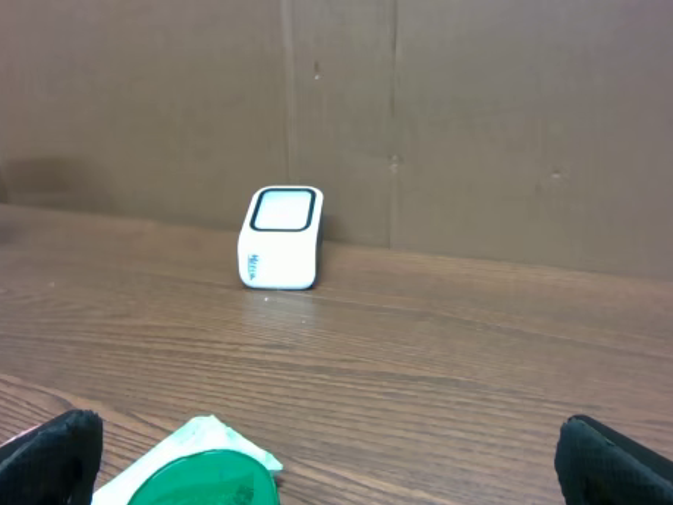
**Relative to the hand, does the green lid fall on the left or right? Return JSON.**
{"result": "left"}

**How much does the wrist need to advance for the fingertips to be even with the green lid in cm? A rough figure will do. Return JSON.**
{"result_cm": 8}

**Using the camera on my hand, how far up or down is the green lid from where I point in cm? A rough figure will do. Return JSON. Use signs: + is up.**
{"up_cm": -11}

